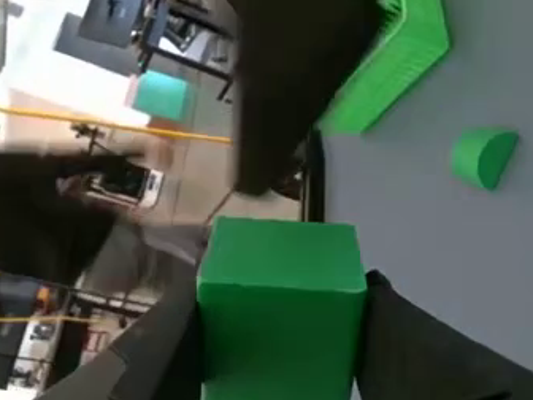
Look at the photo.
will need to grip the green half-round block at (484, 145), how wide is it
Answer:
Approx. 1.2 inches
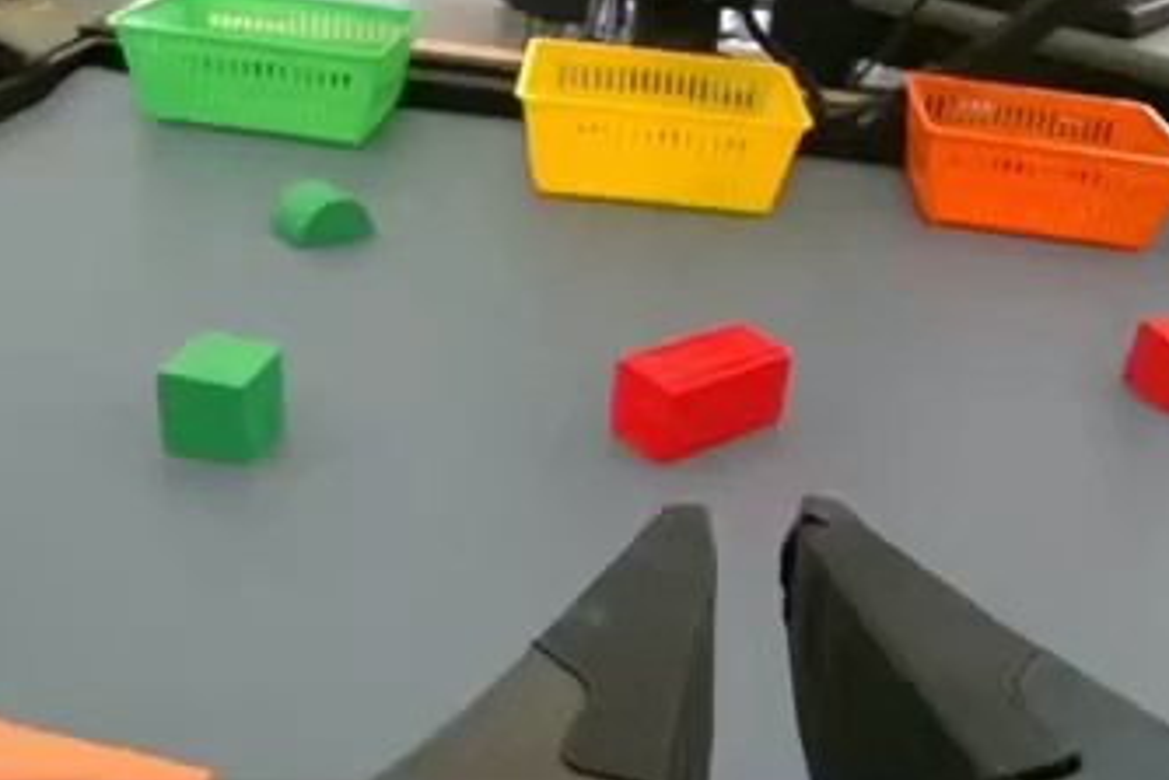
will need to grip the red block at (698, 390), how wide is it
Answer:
Approx. 1.6 inches
